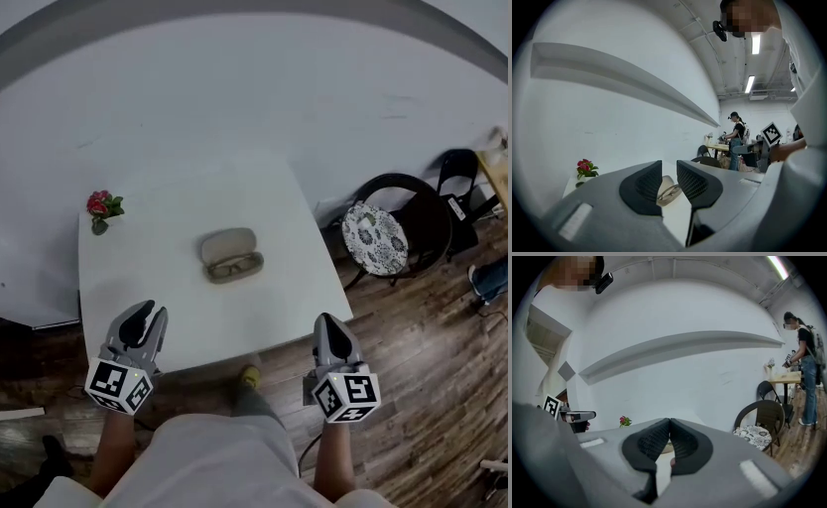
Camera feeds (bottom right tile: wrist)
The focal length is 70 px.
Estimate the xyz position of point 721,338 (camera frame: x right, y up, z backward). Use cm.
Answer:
(63.9, 53.2, -73.3)

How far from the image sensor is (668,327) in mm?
572

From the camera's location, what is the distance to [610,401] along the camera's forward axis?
2.253 feet

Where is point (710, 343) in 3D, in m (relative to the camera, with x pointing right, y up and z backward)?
(0.461, 0.429, -0.734)

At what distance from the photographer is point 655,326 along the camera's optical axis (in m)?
0.574

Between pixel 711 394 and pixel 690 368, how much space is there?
1.114ft

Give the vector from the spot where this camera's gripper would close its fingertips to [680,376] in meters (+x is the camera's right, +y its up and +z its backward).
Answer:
(0.102, 0.102, -0.599)

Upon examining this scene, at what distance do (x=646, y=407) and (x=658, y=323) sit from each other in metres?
0.806

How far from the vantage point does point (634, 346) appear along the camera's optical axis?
57.2 cm

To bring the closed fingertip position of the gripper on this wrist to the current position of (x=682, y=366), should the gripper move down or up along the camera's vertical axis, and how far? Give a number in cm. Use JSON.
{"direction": "up", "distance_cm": 20.0}

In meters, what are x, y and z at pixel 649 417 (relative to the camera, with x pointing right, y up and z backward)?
(-0.207, -0.352, -0.676)

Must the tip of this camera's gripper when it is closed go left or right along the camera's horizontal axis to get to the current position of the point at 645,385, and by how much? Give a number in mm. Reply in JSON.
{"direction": "left", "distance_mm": 236}

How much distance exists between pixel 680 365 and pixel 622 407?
2.413 feet

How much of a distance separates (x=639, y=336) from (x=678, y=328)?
352 millimetres

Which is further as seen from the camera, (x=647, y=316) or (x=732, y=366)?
(x=732, y=366)

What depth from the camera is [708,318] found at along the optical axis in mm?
587

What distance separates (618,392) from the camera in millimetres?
694

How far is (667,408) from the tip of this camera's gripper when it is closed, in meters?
0.610

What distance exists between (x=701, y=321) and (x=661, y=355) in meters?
0.533

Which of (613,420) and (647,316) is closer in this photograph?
(647,316)

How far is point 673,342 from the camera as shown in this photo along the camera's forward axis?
689 mm

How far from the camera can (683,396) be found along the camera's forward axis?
0.691 meters

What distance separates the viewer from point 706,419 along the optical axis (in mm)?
673

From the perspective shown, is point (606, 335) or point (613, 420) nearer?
point (606, 335)

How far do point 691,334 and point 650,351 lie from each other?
1.416ft
